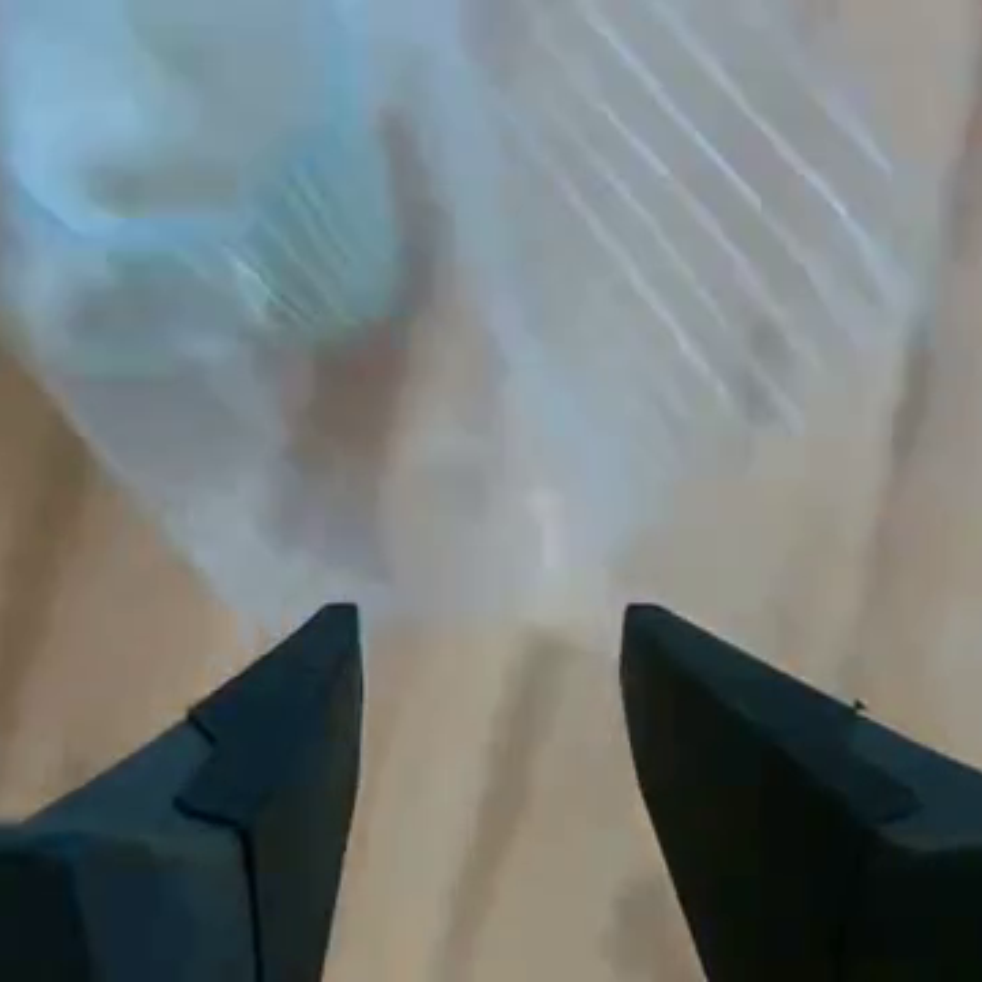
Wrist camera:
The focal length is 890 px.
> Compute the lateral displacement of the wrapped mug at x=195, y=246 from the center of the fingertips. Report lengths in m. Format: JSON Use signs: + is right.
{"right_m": -0.091}
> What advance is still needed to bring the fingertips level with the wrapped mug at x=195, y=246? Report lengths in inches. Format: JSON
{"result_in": 9.0}
